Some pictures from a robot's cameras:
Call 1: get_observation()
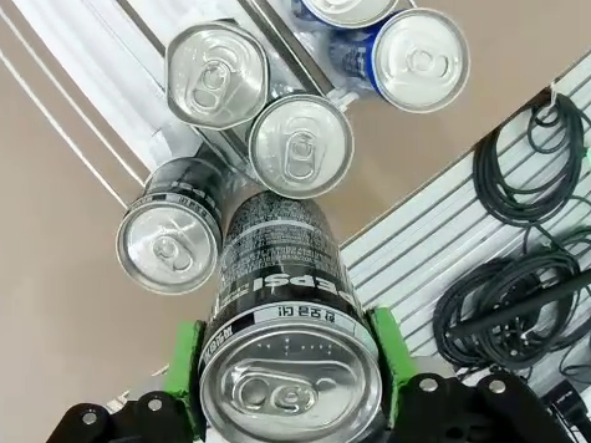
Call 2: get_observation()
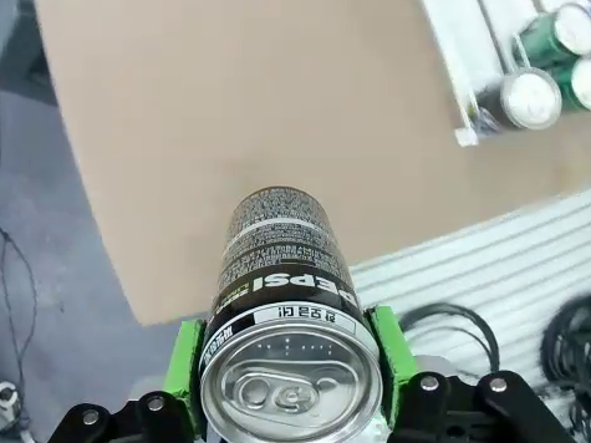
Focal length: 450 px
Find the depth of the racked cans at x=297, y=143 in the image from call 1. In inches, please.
8.4
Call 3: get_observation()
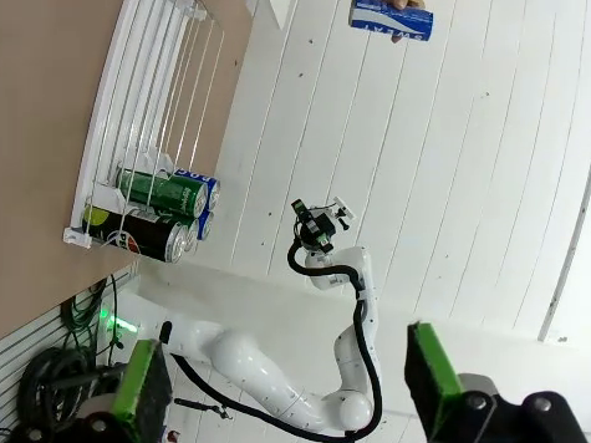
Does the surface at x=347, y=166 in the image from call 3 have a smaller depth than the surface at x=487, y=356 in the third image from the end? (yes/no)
no
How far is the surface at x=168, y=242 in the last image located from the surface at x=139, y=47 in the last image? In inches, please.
10.9
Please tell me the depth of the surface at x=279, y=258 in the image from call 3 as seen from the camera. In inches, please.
88.6
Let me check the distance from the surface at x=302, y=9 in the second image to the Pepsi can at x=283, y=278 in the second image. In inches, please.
17.3
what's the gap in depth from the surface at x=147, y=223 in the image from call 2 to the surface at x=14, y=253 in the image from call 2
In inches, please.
41.3
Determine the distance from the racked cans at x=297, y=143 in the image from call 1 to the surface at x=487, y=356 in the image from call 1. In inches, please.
21.2
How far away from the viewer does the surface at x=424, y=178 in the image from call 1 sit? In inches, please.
14.9
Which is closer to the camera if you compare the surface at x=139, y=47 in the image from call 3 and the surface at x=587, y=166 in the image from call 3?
surface at x=139, y=47 in the image from call 3
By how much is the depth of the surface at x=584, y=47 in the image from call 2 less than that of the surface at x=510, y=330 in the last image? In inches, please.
75.7
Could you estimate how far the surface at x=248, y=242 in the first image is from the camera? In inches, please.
7.2
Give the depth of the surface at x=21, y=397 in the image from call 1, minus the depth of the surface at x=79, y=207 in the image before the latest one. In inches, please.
-42.6
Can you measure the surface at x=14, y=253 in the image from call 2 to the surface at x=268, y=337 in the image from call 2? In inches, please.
74.2
